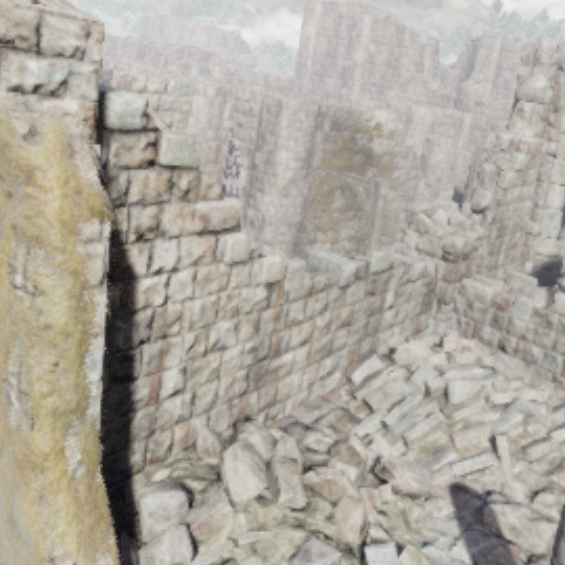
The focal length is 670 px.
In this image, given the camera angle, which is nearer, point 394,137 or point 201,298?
point 201,298

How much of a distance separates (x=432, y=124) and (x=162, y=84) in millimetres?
22132

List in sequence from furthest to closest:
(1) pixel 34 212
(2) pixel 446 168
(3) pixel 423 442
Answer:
(2) pixel 446 168 > (3) pixel 423 442 > (1) pixel 34 212

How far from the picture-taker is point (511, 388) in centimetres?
1142

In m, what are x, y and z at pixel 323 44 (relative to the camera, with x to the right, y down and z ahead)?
(2.98, -17.31, 46.84)

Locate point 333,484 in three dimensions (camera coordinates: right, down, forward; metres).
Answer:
(0.68, 2.30, 8.42)

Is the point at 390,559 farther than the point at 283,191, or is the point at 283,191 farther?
the point at 283,191

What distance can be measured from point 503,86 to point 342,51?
12.5 m

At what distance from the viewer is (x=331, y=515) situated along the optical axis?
26.8 ft

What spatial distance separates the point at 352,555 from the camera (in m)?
7.78

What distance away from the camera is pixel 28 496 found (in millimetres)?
6237

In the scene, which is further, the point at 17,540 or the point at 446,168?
the point at 446,168

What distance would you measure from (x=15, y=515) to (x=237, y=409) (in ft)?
13.4

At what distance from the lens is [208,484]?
854 cm

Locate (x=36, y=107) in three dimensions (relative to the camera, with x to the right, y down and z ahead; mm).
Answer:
(-2091, -1565, 6122)

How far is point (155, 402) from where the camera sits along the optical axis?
8811 mm

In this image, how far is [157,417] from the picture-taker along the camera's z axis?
8932 mm

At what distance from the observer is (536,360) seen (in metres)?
13.1

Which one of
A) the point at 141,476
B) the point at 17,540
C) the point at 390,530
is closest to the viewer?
the point at 17,540

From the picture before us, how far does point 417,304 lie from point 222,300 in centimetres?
561

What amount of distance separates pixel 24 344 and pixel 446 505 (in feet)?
19.4

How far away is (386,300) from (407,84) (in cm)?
3307

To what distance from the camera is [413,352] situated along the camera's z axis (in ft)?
39.8
